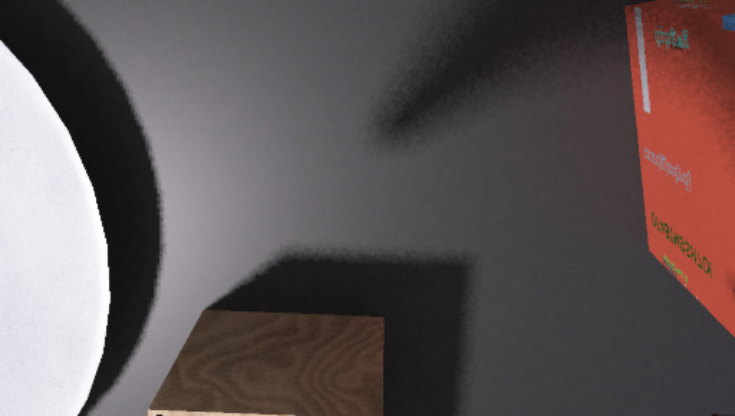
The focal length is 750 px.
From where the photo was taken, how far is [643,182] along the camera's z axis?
0.600 ft

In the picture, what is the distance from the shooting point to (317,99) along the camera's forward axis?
18.1 cm

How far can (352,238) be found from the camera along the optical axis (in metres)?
0.19

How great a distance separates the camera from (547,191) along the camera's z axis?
0.611 ft

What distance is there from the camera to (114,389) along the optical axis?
0.673ft

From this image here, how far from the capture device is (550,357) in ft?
0.66

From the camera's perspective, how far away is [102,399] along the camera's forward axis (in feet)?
0.68

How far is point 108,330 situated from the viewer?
0.656 feet

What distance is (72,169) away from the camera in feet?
0.56
